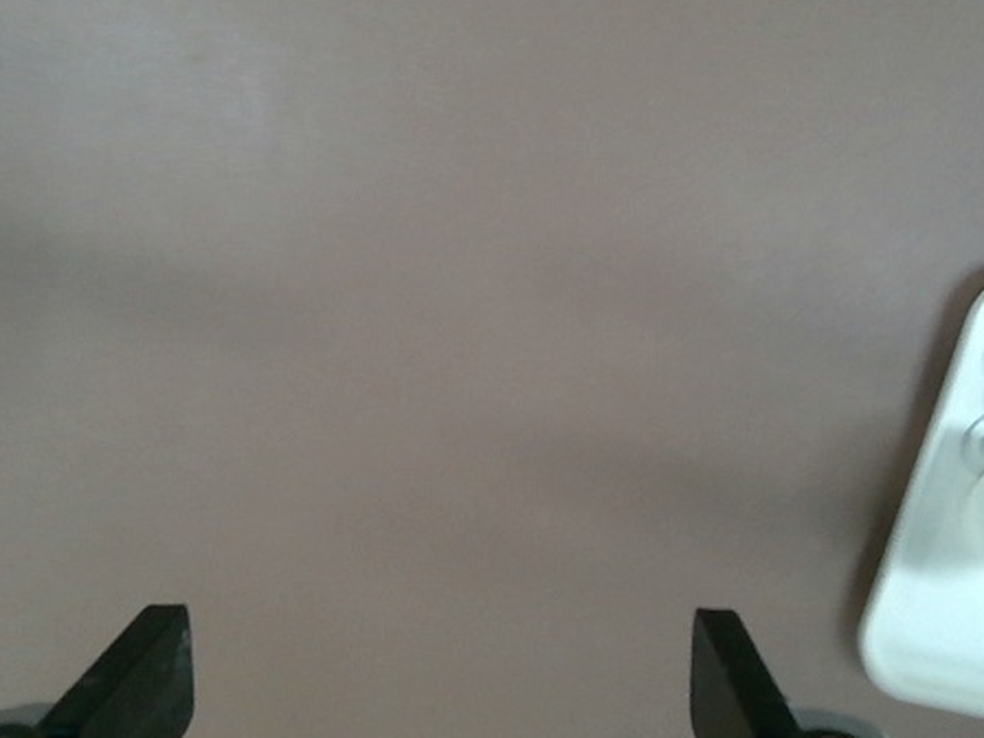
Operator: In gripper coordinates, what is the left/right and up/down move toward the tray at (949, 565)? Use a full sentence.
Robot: It's 9 in right and 3 in down in the gripper's frame.
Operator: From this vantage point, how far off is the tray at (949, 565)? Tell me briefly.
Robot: I'd say 16 in.
